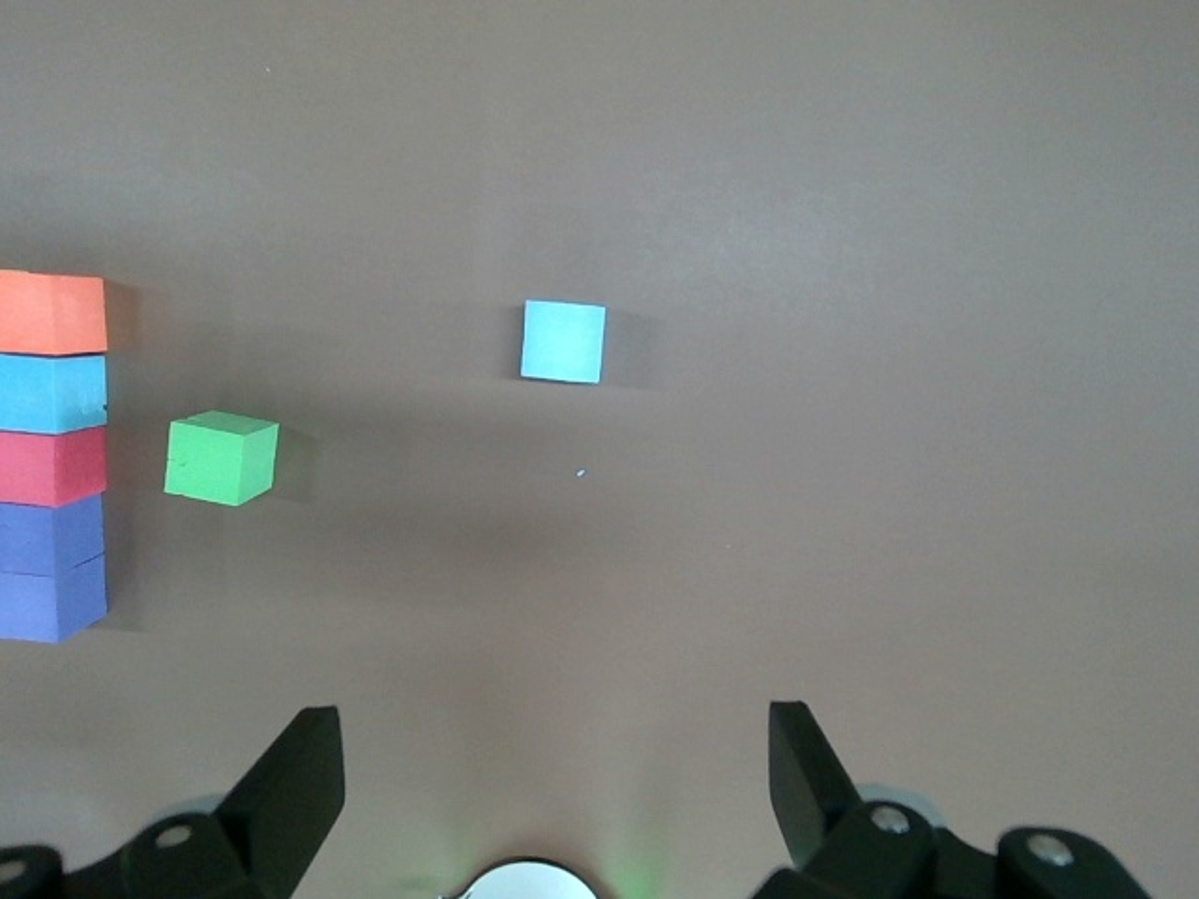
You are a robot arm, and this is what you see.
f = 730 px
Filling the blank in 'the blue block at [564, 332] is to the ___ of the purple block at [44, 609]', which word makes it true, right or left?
Right.
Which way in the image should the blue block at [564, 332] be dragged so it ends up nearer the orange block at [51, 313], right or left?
Left.
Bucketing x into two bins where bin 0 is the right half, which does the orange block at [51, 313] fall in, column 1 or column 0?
Column 1.
